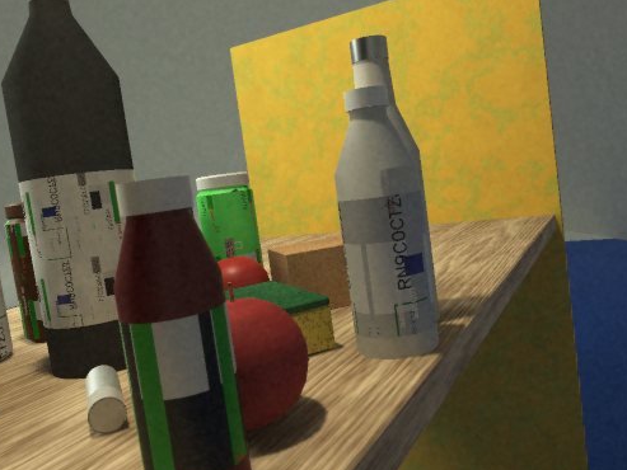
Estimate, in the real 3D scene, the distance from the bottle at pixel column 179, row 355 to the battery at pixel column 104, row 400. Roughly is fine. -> around 13 cm
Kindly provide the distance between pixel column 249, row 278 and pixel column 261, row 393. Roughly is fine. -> around 25 cm
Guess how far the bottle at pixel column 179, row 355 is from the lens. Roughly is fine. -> around 21 cm
